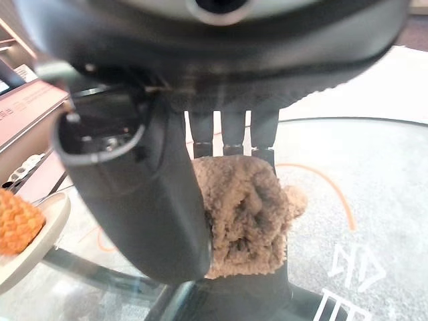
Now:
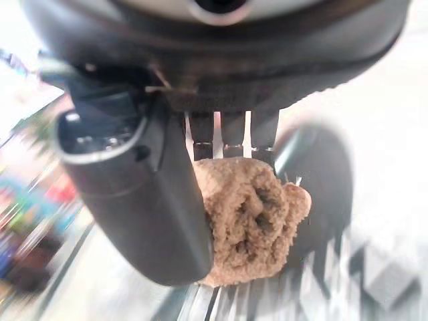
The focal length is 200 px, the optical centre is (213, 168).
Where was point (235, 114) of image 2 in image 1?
on the gripper
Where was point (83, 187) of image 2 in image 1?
on the gripper
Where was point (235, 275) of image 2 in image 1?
moved
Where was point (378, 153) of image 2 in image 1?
[316, 244]
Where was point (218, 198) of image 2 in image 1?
moved
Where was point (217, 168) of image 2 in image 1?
moved
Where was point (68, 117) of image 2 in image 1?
on the gripper
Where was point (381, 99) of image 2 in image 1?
[313, 180]
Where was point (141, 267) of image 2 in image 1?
on the gripper
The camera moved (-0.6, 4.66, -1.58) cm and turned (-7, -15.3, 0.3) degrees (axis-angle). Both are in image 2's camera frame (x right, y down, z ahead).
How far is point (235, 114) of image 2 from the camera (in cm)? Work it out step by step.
Same point in image 1: it moves with the camera, so can't triangulate
Depth by eye ~ 11.0 cm
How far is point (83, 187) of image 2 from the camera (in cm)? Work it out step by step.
Same point in image 1: it moves with the camera, so can't triangulate
Depth by eye ~ 5.5 cm
